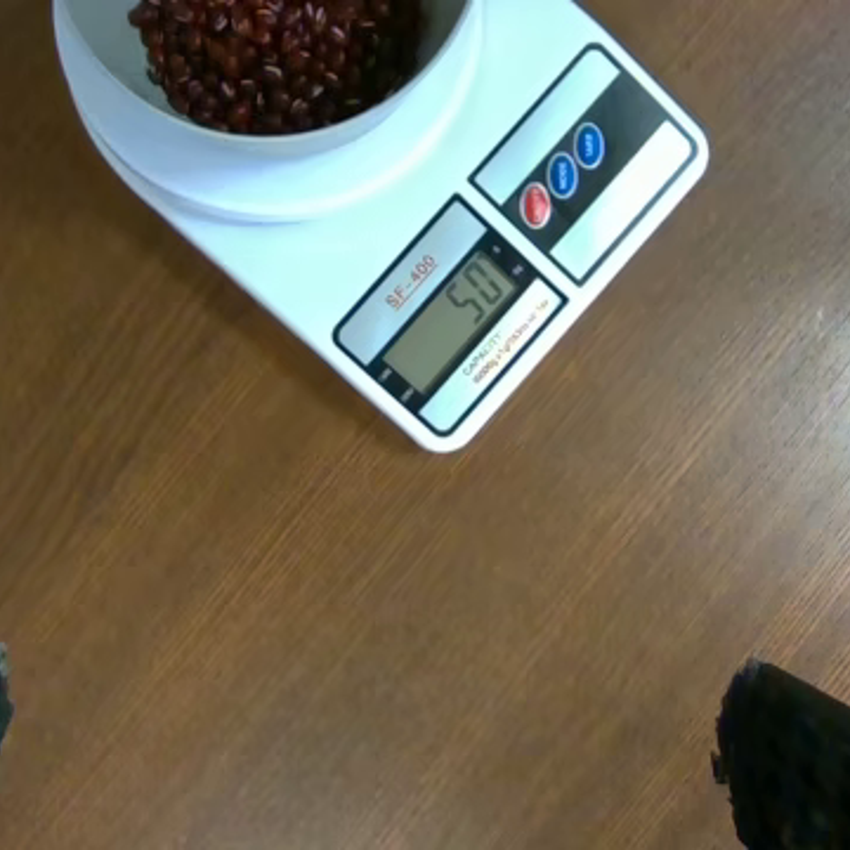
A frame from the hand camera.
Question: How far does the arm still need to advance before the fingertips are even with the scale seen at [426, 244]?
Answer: Still 0.20 metres.

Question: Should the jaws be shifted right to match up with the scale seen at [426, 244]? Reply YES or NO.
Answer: YES

